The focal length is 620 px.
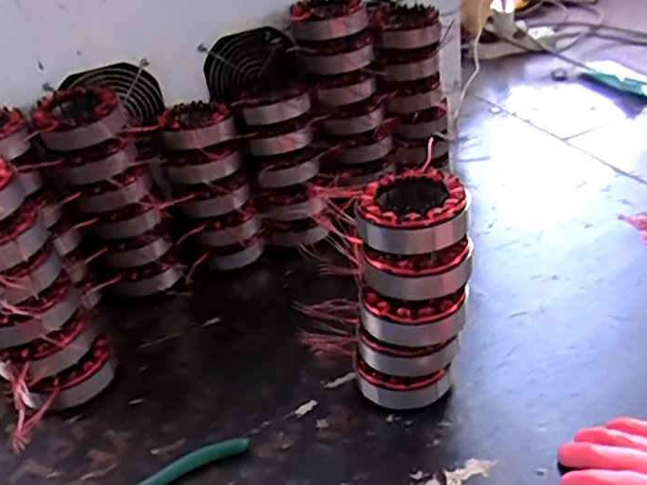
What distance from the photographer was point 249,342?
633mm

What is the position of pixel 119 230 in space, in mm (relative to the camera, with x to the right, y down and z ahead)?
(-220, -12, 676)

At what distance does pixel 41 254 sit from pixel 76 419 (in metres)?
0.156

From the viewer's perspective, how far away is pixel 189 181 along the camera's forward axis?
675 mm

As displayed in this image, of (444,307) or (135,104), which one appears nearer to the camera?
(444,307)

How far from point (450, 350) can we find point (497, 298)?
15.6cm

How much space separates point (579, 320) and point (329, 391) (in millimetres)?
246

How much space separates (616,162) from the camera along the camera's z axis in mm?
780

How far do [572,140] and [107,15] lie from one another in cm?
60.9

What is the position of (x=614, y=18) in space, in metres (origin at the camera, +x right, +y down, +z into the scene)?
(0.673, -0.518, 1.394)

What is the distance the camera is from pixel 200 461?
0.514m

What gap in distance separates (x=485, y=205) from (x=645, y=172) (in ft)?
0.654

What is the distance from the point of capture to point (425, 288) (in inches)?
17.88

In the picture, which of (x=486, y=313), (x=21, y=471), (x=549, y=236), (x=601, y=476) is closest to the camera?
(x=601, y=476)

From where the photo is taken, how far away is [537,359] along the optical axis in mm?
555

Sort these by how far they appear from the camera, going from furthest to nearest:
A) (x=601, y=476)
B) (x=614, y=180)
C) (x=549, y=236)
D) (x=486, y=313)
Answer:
(x=614, y=180) > (x=549, y=236) > (x=486, y=313) > (x=601, y=476)

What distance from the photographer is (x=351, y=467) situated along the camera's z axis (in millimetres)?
489

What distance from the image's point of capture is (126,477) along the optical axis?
51.3 cm

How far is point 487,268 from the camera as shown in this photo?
0.683 metres

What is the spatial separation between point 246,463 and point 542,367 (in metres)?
0.271

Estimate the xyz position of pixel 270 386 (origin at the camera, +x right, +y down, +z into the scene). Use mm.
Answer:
(-49, 135, 579)

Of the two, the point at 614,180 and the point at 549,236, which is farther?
the point at 614,180

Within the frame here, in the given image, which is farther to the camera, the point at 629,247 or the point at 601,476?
the point at 629,247
